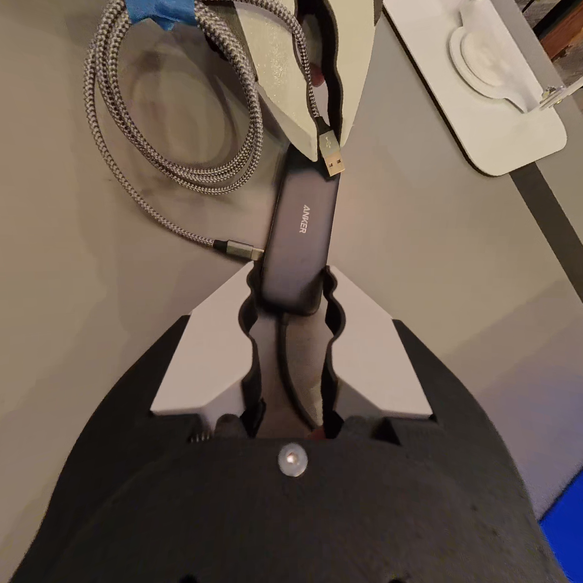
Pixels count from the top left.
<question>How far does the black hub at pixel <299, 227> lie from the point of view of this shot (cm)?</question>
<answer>Somewhere near 15.5 centimetres.</answer>
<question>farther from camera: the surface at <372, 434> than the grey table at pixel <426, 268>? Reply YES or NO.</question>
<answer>NO.</answer>
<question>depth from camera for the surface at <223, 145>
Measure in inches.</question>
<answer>That's 6.5 inches.</answer>
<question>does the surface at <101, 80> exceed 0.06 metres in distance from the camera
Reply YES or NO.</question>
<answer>YES.</answer>
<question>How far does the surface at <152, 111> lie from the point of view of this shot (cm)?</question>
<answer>It's 15.5 centimetres away.</answer>
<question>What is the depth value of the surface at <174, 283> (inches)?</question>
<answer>5.5 inches, roughly.</answer>
